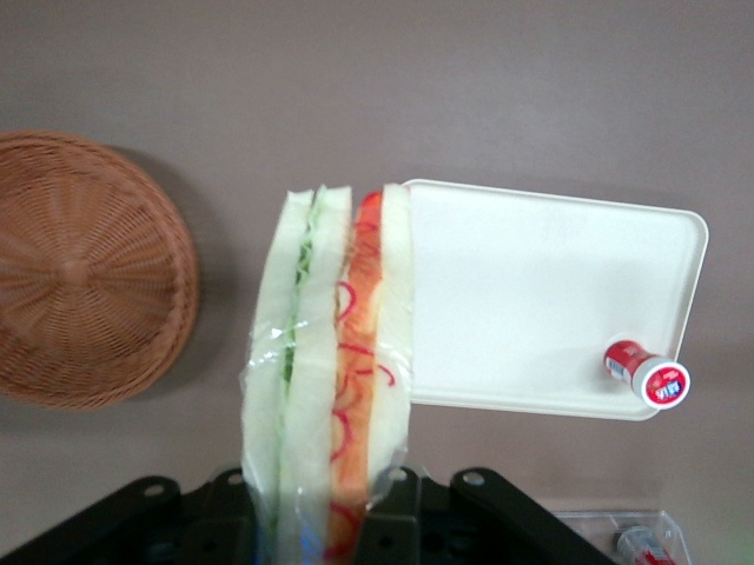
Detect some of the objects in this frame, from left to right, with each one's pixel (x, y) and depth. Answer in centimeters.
- brown wicker basket: [99, 277], 51.1 cm
- white rectangular tray: [521, 298], 54.8 cm
- clear plastic container: [602, 529], 61.8 cm
- small red white bottle: [661, 381], 49.2 cm

